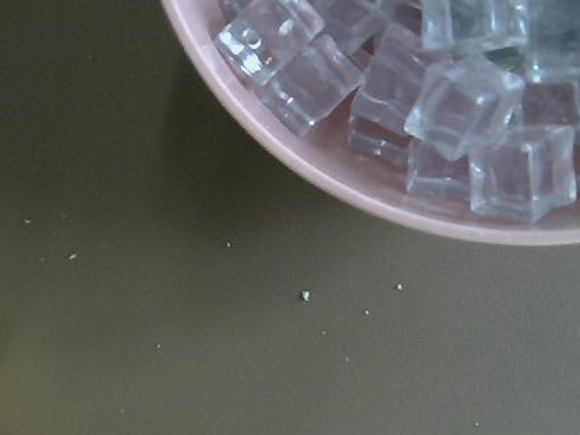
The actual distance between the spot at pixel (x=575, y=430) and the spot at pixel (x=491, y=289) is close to 0.064 m.
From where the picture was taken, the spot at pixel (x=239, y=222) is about 0.265 m away.
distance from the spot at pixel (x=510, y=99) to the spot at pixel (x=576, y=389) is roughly 0.133 m
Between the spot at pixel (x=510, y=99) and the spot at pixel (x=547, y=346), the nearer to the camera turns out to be the spot at pixel (x=510, y=99).
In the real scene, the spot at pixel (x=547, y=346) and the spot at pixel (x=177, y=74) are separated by 0.185 m, point to point.
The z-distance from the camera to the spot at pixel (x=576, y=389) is 0.254 m.
